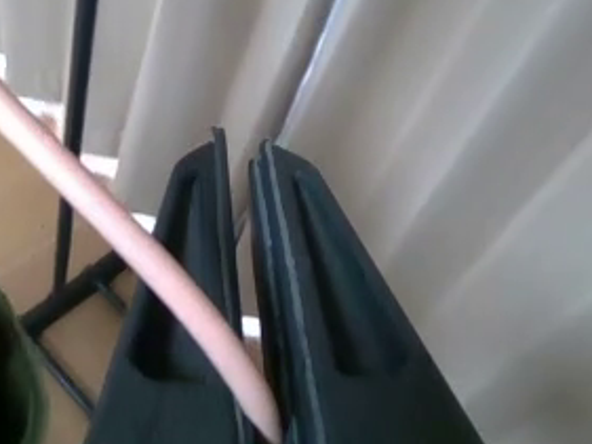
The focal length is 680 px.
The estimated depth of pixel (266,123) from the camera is 86 centimeters.
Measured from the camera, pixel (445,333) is 95 centimeters away.
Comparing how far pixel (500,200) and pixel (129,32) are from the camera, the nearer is pixel (500,200).
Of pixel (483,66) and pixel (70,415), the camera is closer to pixel (483,66).
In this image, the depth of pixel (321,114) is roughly 81 centimeters.
